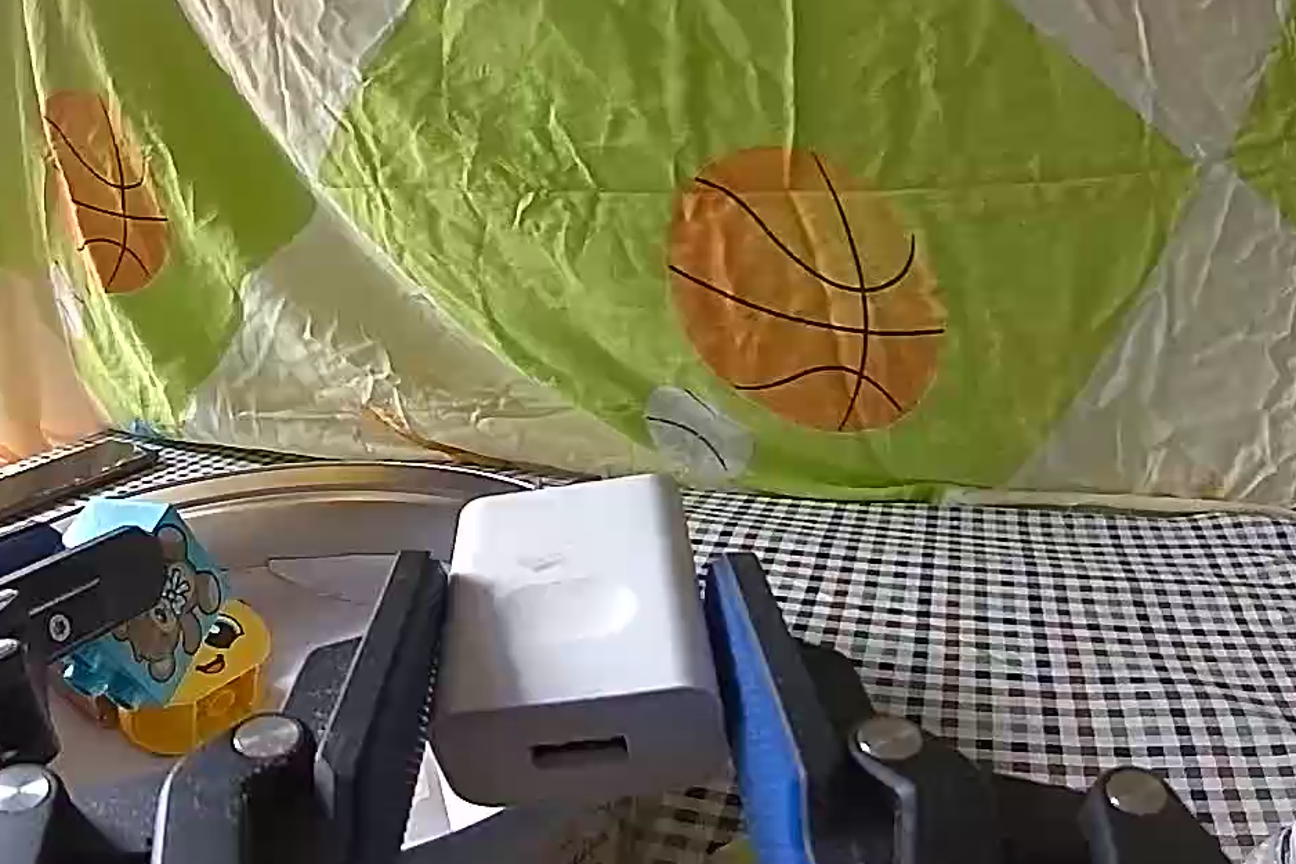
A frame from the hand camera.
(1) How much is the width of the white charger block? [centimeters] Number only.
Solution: 3.4
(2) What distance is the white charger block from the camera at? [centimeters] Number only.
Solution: 10.1
